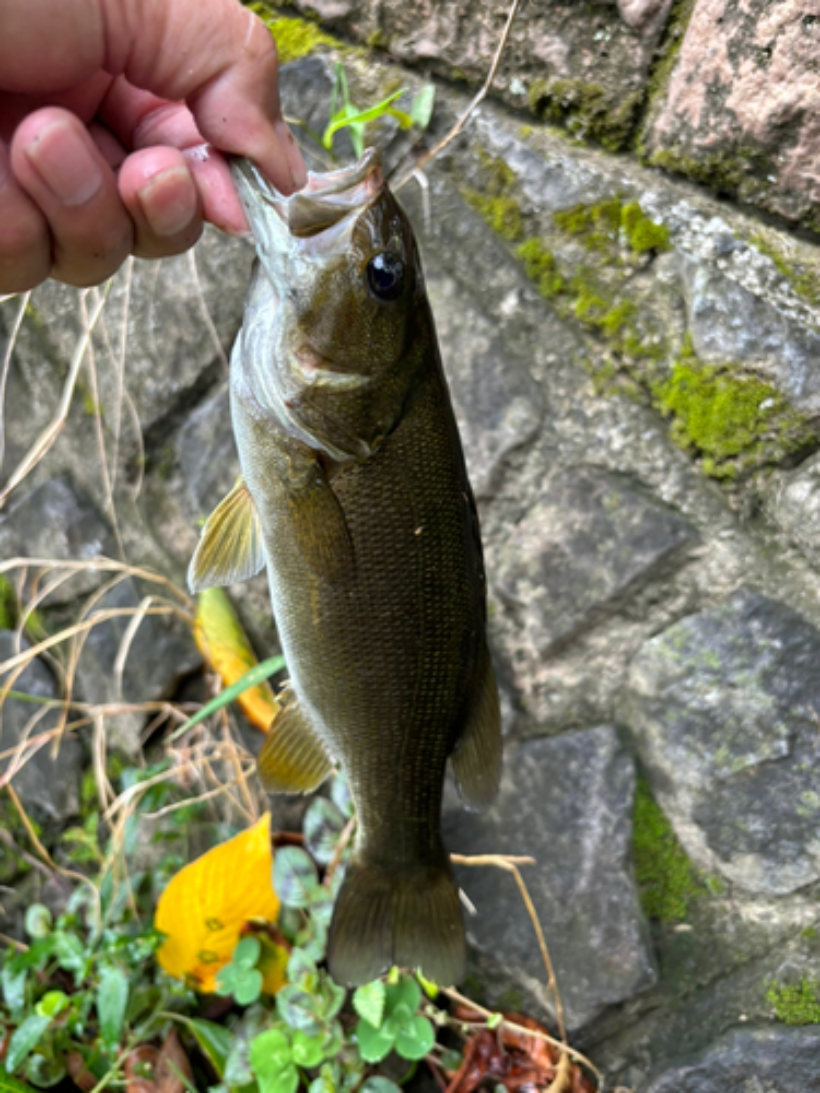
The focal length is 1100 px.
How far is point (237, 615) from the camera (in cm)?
43.3
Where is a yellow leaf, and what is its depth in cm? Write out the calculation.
Pixel: (217, 906)
Edge pixels: (173, 973), (270, 816)
Size in the image = sqrt((270 - 173)**2 + (973 - 816)**2) = 185 px
Actual size ~ 6.4 cm
Depth = focal length * actual size / size in the image = 1100 * 6.4 / 185 = 38.1 cm
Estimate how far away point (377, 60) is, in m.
0.37
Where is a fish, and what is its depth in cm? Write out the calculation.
Pixel: (359, 556)
Edge pixels: (313, 175), (425, 976)
Size in the image = sqrt((425 - 313)**2 + (976 - 175)**2) = 809 px
Actual size ~ 20.5 cm
Depth = focal length * actual size / size in the image = 1100 * 20.5 / 809 = 27.9 cm
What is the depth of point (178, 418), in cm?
42.2
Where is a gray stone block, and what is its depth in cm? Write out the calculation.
Pixel: (563, 877)
Edge pixels: (556, 737), (569, 1026)
Size in the image = sqrt((569 - 556)**2 + (1026 - 737)**2) = 289 px
Actual size ~ 9.5 cm
Depth = focal length * actual size / size in the image = 1100 * 9.5 / 289 = 36.2 cm
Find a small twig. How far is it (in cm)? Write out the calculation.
Pixel: (532, 917)
Edge pixels: (495, 855), (565, 1043)
Size in the image = sqrt((565 - 495)**2 + (1043 - 855)**2) = 201 px
Actual size ~ 6.6 cm
Depth = focal length * actual size / size in the image = 1100 * 6.6 / 201 = 36.1 cm
